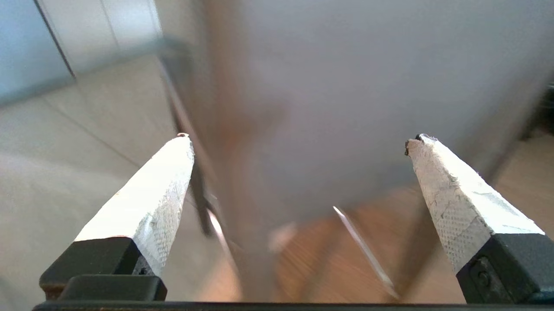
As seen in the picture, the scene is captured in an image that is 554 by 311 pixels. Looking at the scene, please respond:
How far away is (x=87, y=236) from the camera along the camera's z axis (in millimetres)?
77

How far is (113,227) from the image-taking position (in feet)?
0.263

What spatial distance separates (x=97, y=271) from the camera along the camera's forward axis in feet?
0.222

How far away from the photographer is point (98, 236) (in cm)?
7.7
